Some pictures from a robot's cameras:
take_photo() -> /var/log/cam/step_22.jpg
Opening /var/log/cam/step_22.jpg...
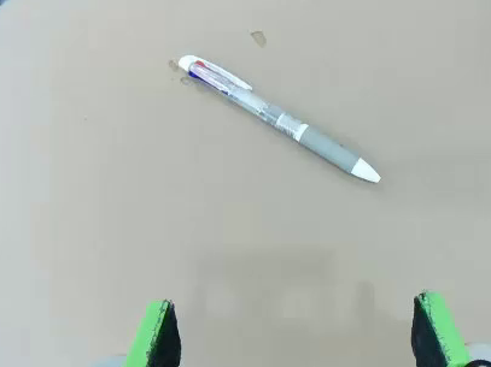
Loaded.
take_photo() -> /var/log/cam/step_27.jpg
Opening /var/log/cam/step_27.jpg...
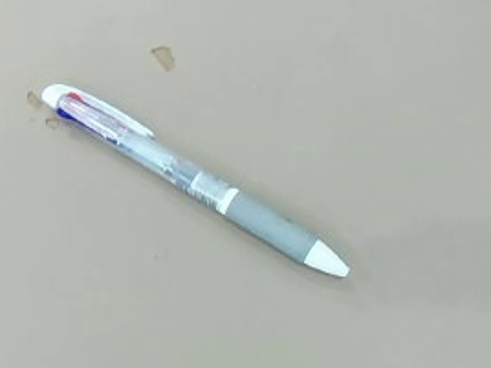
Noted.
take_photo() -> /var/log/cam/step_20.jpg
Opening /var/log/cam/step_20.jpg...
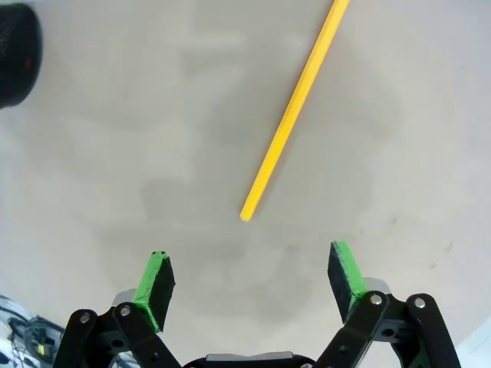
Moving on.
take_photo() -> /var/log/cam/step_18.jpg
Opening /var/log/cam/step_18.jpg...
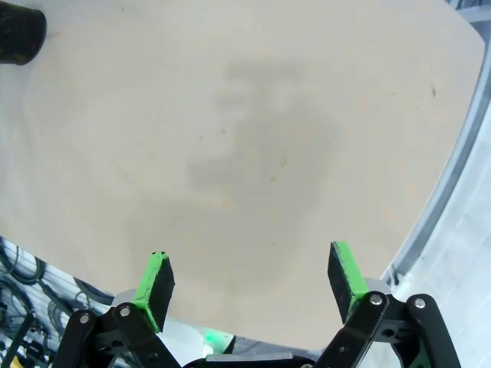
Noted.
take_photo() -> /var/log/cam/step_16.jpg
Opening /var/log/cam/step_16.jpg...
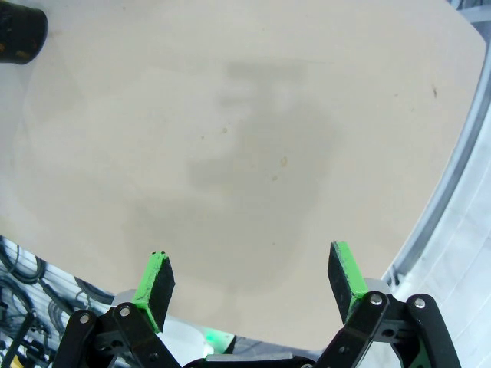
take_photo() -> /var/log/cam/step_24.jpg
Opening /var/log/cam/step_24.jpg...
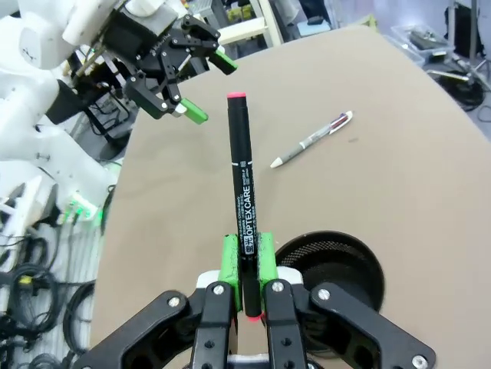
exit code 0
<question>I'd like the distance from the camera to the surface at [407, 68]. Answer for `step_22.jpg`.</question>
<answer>24.2cm</answer>
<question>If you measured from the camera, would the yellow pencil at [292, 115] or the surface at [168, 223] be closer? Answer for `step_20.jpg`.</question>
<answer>the yellow pencil at [292, 115]</answer>
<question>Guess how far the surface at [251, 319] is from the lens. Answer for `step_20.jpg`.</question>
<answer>24.5cm</answer>
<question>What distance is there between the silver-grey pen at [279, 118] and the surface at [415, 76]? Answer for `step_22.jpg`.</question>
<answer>8.6cm</answer>
